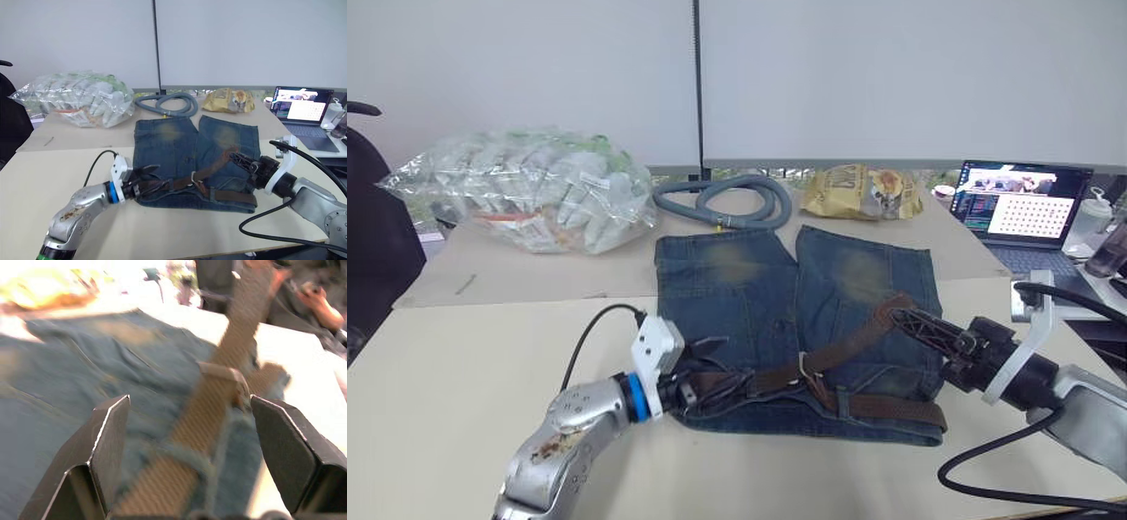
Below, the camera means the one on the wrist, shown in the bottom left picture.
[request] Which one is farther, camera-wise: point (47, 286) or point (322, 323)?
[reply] Point (322, 323)
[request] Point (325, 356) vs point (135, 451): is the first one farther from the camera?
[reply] Yes
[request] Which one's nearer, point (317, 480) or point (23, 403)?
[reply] Point (317, 480)
